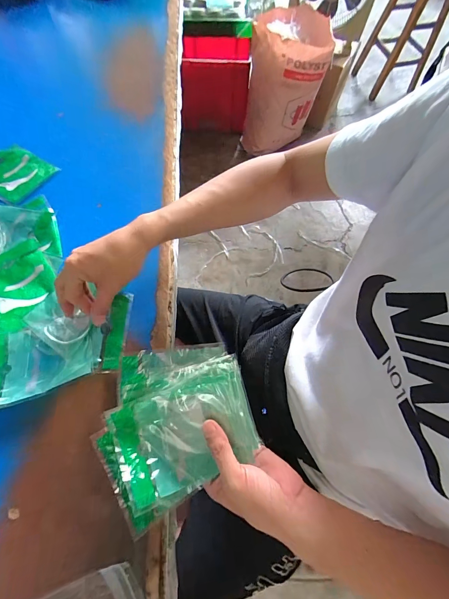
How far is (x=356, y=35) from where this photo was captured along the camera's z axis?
124.1cm

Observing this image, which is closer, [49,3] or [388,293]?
[388,293]

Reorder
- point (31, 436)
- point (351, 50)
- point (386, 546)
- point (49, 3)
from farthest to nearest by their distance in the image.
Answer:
point (351, 50) > point (49, 3) > point (31, 436) > point (386, 546)

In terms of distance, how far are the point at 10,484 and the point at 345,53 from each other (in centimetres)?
181.9

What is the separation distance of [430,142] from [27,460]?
20.97 inches

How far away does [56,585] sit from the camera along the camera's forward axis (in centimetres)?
28.6

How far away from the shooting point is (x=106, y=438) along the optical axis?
32.7 centimetres

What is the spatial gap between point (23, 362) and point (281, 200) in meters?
0.40

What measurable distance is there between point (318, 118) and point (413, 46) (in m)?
0.57

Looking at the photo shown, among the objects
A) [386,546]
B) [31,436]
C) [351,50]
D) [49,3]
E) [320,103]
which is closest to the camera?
[386,546]

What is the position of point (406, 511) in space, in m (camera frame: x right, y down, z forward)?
(0.215, 0.250, 0.368)

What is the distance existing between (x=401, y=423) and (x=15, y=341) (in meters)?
0.46

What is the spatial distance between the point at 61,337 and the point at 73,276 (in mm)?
96

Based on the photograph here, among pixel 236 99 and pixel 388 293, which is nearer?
pixel 388 293

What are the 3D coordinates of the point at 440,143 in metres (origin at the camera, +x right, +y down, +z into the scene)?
(0.179, -0.130, 0.240)

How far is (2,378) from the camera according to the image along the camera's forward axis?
1.164 feet

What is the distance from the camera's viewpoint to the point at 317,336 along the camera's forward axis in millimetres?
447

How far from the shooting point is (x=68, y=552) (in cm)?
30.2

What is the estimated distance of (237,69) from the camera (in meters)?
1.29

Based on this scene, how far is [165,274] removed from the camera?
44.5cm

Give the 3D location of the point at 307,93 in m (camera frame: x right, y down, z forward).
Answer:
(0.336, -0.842, 1.158)

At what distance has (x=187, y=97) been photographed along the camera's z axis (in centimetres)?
131.2

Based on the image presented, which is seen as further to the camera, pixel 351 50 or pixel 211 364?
pixel 351 50
